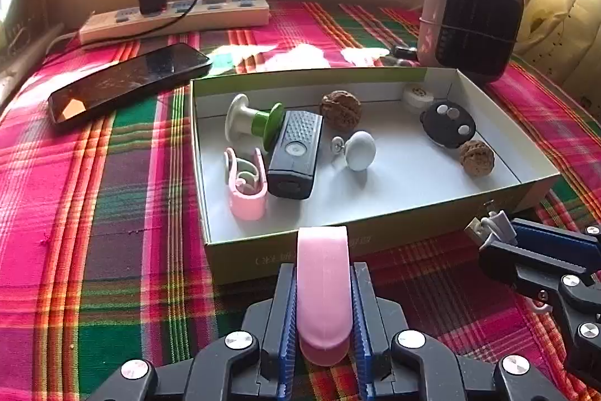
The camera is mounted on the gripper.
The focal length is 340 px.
Is there more horizontal room between the black phone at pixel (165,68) and the left edge of the photo than between it and the right edge?
=> No
Looking from the camera, should the label 'the pink clip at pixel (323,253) is on the right of the black phone' be rejected?
=> No
Suppose a depth-based mist overlay is applied to the picture. Which of the pink clip or the black phone would be hidden less by the mist?
=> The pink clip
